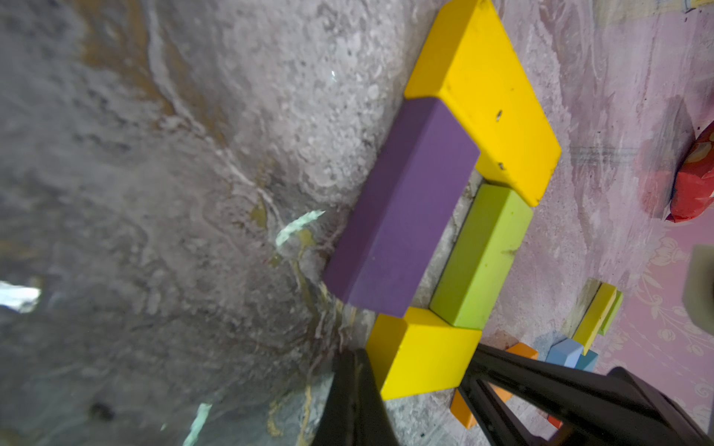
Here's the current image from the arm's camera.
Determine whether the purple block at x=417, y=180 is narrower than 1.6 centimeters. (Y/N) N
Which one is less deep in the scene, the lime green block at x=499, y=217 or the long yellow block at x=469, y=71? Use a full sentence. Comparing the lime green block at x=499, y=217 and the long yellow block at x=469, y=71, the smaller distance from the camera belongs to the long yellow block.
